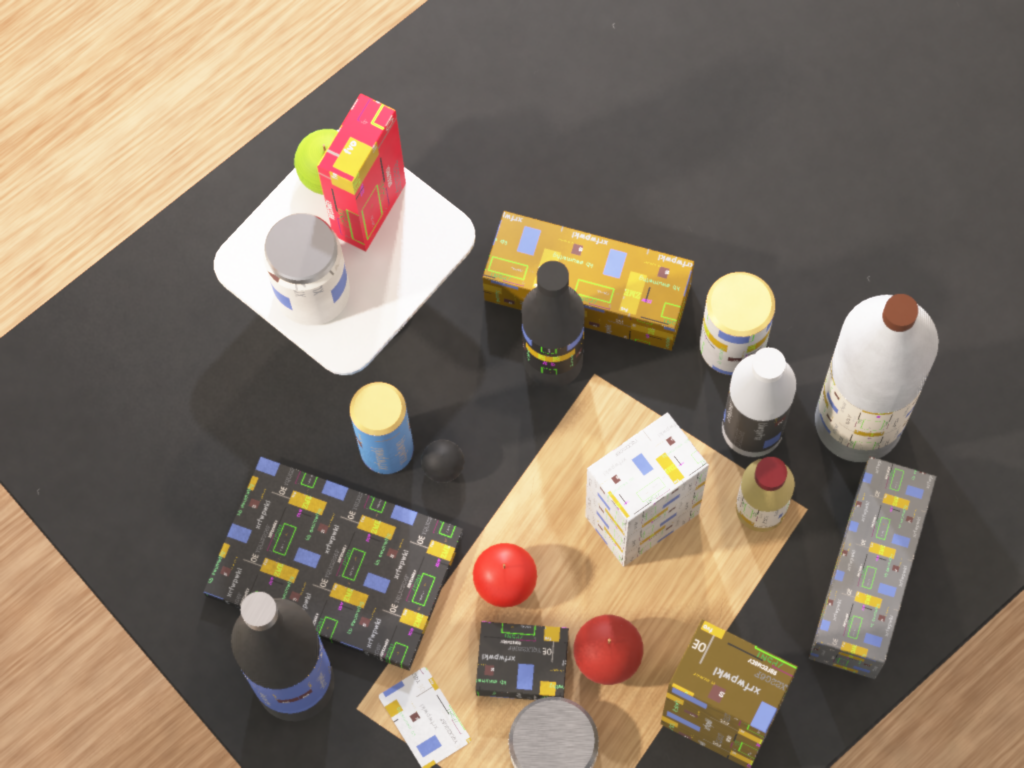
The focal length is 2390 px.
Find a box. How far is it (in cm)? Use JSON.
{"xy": [726, 693], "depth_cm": 211.3}
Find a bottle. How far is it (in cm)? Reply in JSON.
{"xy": [282, 657], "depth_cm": 210.3}
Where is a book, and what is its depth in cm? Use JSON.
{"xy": [337, 560], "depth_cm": 233.3}
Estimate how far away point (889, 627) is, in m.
2.246
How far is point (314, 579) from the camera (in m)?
2.327
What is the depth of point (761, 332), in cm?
230.3
